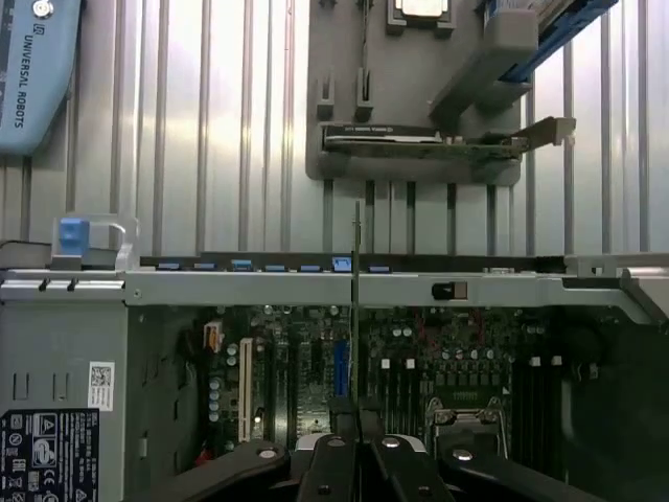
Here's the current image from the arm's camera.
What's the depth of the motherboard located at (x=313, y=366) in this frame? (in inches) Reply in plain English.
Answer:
The motherboard located at (x=313, y=366) appears at a camera distance of 14 in.
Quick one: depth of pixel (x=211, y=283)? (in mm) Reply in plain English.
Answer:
From the lens, pixel (x=211, y=283) is about 216 mm away.
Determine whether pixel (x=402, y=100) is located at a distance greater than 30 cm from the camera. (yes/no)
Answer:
yes
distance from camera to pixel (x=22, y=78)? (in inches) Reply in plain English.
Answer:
From the lens, pixel (x=22, y=78) is about 14 in away.
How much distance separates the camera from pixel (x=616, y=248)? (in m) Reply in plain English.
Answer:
From the viewpoint of this photo, pixel (x=616, y=248) is 0.41 m away.
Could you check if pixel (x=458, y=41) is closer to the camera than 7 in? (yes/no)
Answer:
no
